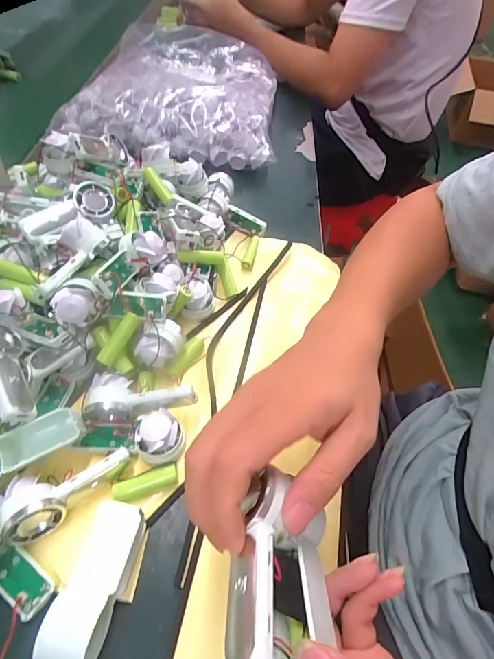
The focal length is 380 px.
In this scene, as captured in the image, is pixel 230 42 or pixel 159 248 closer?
pixel 159 248

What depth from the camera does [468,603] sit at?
0.337 m

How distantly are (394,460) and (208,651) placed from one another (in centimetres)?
27.3

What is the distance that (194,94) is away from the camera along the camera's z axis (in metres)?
0.554

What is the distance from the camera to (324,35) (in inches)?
49.03

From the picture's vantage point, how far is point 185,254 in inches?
15.79

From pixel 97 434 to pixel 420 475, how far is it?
329 millimetres

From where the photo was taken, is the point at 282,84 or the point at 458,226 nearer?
the point at 458,226

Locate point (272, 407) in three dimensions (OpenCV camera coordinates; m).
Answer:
(0.013, 0.040, 0.195)

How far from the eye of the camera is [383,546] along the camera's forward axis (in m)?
0.405

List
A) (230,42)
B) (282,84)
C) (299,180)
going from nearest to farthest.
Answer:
(299,180), (230,42), (282,84)

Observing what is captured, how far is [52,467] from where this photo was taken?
30.8 cm

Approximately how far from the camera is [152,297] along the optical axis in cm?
34.4

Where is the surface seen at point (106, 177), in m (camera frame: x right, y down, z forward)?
(-0.145, -0.157, 0.395)

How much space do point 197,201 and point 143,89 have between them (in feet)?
0.689

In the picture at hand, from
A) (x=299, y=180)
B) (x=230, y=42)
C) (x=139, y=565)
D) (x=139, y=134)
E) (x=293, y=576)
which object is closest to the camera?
(x=293, y=576)

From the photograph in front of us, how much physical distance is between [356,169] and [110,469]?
879 millimetres

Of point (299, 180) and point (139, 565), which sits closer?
point (139, 565)

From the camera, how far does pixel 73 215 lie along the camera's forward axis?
0.374 m

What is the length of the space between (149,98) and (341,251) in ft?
3.567

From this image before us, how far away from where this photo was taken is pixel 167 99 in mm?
543

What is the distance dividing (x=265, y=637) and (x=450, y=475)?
293mm

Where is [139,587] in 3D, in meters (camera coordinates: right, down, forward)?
(-0.076, 0.183, 0.272)
